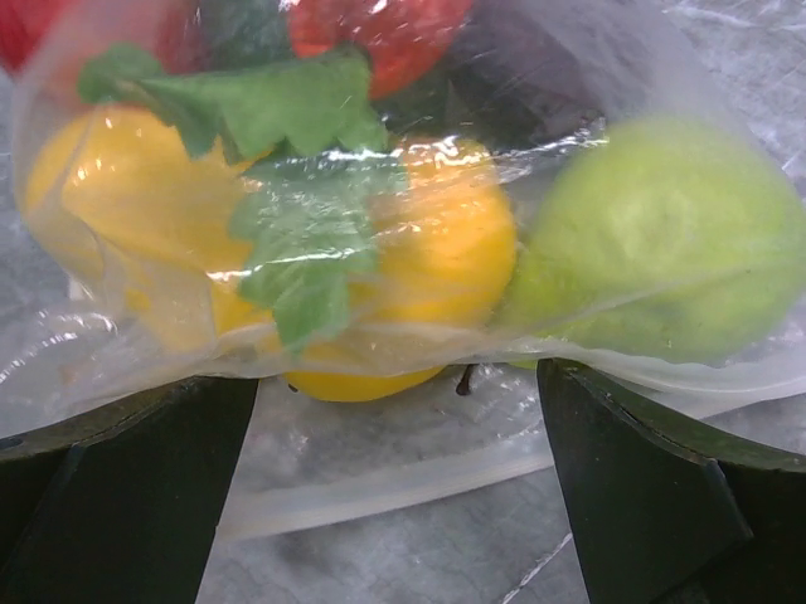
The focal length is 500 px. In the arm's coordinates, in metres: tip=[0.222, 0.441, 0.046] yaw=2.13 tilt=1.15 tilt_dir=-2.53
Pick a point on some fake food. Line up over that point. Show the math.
Fake food: at (427, 253)
Where the gripper would land: (409, 373)
Gap right in the image: about 0.014 m
Gap up in the image: about 0.022 m
Image right, in the arm's axes = (cos(yaw), sin(yaw)) = (cos(2.13), sin(2.13)) = (-0.531, 0.848)
Image up, in the arm's axes = (-sin(yaw), cos(yaw)) = (-0.848, -0.531)
Move = gap right * image right + gap up * image up = 0.014 * (-0.531, 0.848) + 0.022 * (-0.848, -0.531) = (-0.026, 0.000) m
New position = tip + move = (0.222, 0.441) + (-0.026, 0.000) = (0.196, 0.441) m
Distance to move = sqrt((-0.026)^2 + 0.000^2) = 0.026 m
Lined up before moving (within 0.02 m)? 0.026 >= 0.02, so no
